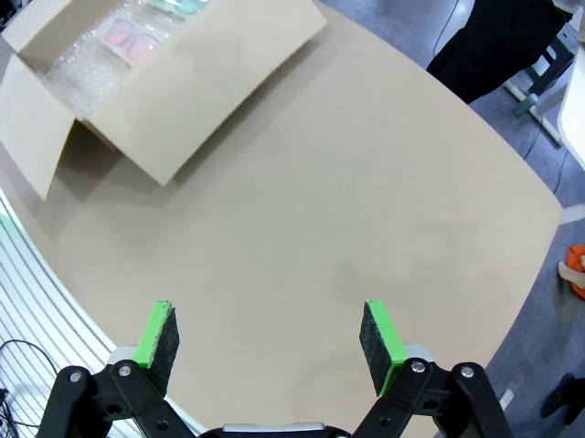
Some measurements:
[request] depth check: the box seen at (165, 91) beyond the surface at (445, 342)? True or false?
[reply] False.
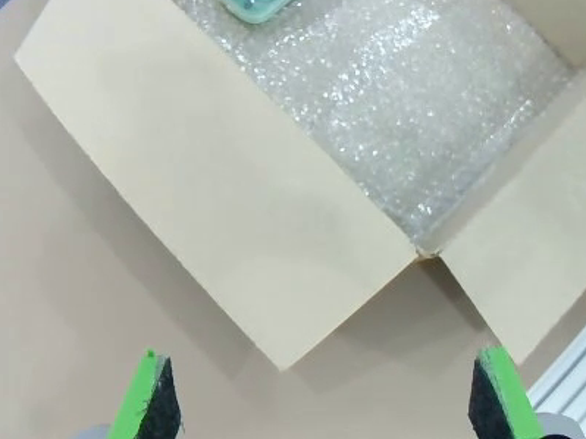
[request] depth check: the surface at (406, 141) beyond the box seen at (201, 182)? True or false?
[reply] True.
